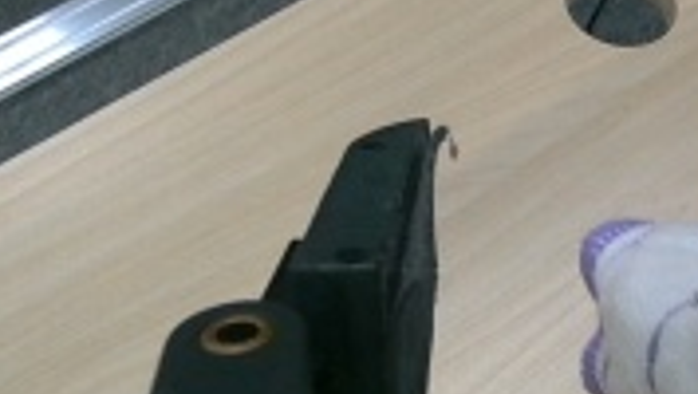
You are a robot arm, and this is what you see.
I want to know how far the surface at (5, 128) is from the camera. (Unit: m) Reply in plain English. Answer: From the lens, the surface at (5, 128) is about 1.104 meters away.
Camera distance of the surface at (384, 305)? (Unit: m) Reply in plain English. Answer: From the viewpoint of this photo, the surface at (384, 305) is 0.076 meters away.
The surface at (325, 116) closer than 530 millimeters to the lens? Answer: yes
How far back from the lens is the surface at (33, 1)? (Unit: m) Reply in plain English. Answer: The depth of the surface at (33, 1) is 1.189 meters.
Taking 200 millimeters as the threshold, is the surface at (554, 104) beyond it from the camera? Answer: yes
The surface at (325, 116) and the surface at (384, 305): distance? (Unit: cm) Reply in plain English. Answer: Measured point to point, the surface at (325, 116) and the surface at (384, 305) are 27.0 centimeters apart.
